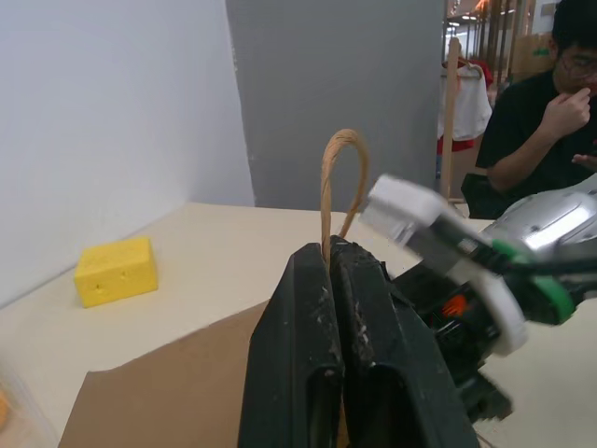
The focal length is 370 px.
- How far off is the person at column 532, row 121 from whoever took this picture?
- The camera is 93.9 cm from the person at column 532, row 121.
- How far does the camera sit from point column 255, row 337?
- About 6.9 cm from the camera.
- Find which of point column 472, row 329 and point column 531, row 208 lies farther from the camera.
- Farther: point column 531, row 208
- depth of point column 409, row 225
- It's 16.3 cm away.
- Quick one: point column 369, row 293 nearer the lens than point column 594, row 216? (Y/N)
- Y.
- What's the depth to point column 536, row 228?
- 21.3 cm.
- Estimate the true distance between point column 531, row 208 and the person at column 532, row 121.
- I get 88.0 cm.
